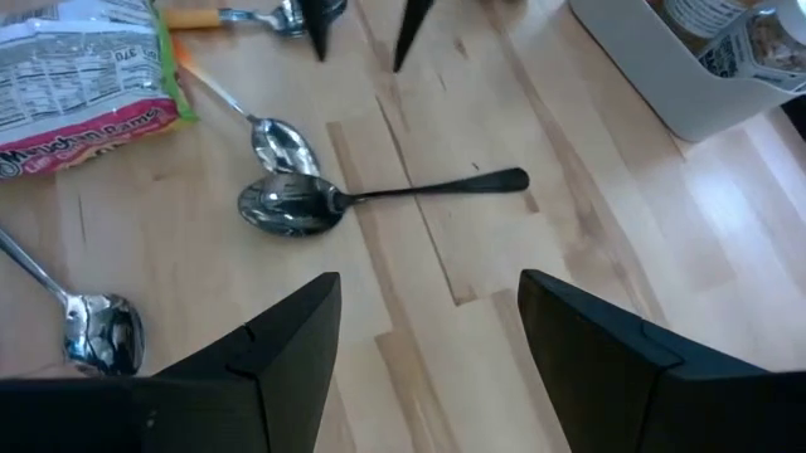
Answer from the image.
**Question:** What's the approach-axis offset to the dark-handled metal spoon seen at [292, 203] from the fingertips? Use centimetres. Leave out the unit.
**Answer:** 14.5

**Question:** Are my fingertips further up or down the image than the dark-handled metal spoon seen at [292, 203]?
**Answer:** down

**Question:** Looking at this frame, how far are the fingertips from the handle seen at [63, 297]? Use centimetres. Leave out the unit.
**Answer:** 24.5

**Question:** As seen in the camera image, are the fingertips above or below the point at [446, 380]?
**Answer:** above

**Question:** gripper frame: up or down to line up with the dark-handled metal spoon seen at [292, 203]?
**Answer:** down

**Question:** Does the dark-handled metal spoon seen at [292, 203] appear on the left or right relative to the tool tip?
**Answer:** left

